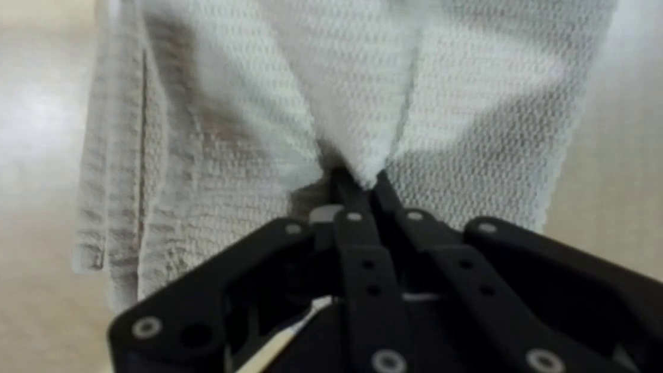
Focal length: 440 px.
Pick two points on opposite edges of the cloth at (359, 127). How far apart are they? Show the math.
True span ≈ 17.5 cm
Edges: (86, 127), (571, 127)
Apparent span = 571 − 86 = 485 px
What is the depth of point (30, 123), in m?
0.167
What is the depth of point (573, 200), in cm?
18.3
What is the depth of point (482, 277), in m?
0.094
